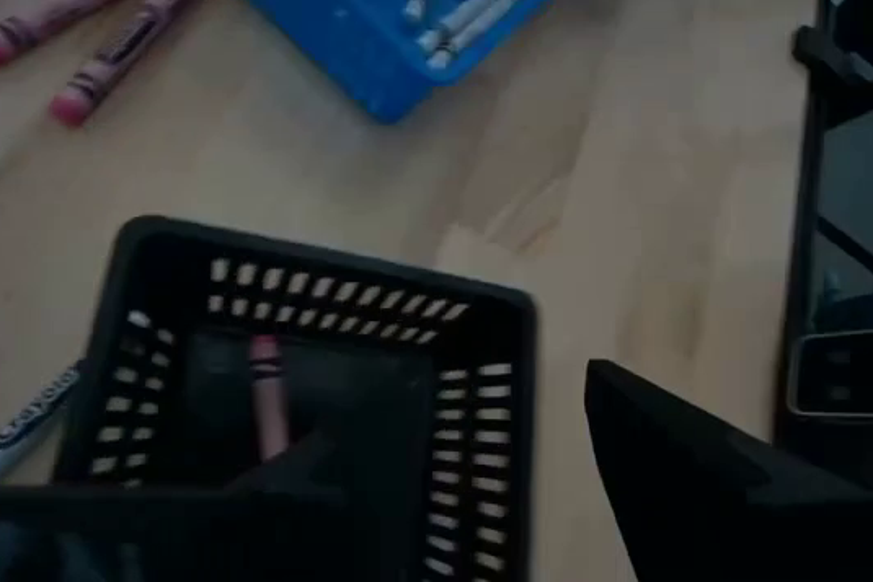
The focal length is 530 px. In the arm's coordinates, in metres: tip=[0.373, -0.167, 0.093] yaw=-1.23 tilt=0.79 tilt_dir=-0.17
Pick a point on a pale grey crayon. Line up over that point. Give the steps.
Pale grey crayon: at (10, 434)
Going straight down, the gripper lands at: (378, 419)
Error right in the image ≈ -0.103 m
Error up in the image ≈ -0.008 m
Image right, in the arm's axes = (cos(yaw), sin(yaw)) = (cos(-1.23), sin(-1.23)) = (0.334, -0.942)
Image up, in the arm's axes = (-sin(yaw), cos(yaw)) = (0.942, 0.334)
Move = error right * image right + error up * image up = -0.103 * (0.334, -0.942) + (-0.008) * (0.942, 0.334) = (-0.042, 0.094) m
Target = tip + move = (0.373, -0.167) + (-0.042, 0.094) = (0.331, -0.073) m
Length of the move = sqrt((-0.042)^2 + 0.094^2) = 0.103 m
Already lined up (within 0.02 m)? 0.103 >= 0.02, so no
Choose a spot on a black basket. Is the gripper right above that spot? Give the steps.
Black basket: at (320, 387)
Going straight down, the gripper lands at: (378, 419)
Error right in the image ≈ -0.021 m
Error up in the image ≈ 0.010 m
Image right, in the arm's axes = (cos(yaw), sin(yaw)) = (cos(-1.23), sin(-1.23)) = (0.334, -0.942)
Image up, in the arm's axes = (-sin(yaw), cos(yaw)) = (0.942, 0.334)
Move = error right * image right + error up * image up = -0.021 * (0.334, -0.942) + 0.010 * (0.942, 0.334) = (0.002, 0.023) m
Target = tip + move = (0.373, -0.167) + (0.002, 0.023) = (0.375, -0.144) m
Length of the move = sqrt(0.002^2 + 0.023^2) = 0.023 m
Lined up (within 0.02 m)? 0.023 >= 0.02, so no
